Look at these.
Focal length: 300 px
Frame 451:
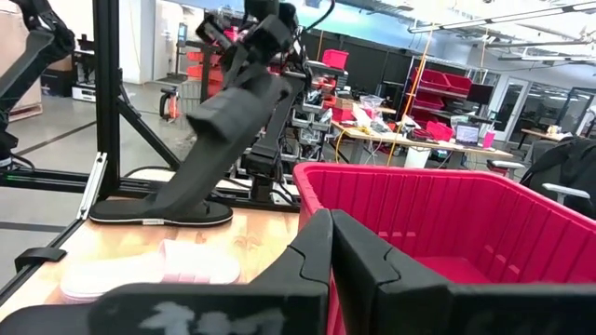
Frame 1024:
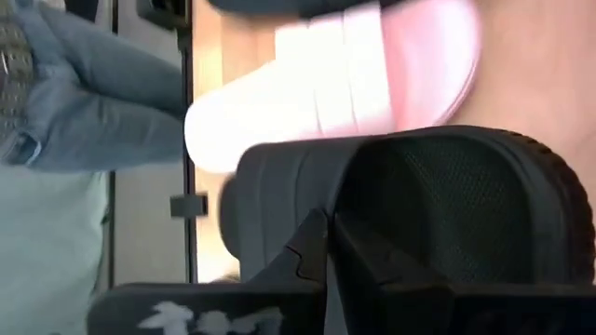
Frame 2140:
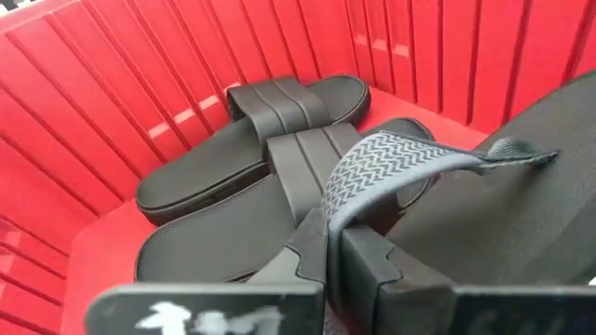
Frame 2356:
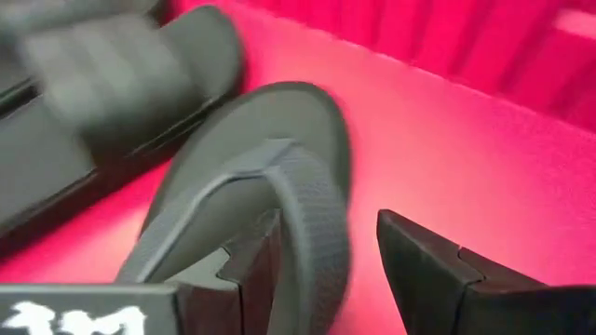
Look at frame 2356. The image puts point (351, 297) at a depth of 0.15 m.
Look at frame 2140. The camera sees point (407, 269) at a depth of 0.06 m.
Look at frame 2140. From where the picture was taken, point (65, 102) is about 0.28 m away.
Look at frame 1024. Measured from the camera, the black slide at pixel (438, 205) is 0.11 m away.
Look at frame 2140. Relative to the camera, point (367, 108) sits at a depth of 0.32 m.
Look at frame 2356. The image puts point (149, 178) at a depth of 0.20 m.
